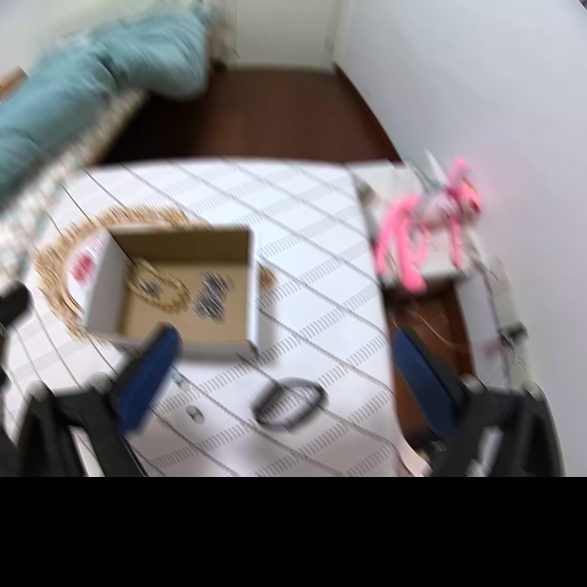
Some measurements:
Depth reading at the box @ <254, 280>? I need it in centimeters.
23 cm.
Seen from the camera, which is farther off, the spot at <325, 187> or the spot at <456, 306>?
The spot at <456, 306>.
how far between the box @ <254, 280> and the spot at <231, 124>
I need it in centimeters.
125 cm.
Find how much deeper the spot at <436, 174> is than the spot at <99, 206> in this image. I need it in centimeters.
39 cm.
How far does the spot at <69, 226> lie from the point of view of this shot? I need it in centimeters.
32 cm.
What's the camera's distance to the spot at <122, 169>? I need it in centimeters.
40 cm.
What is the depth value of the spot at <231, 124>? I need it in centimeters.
126 cm.
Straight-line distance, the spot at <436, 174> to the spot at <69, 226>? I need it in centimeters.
97 cm.
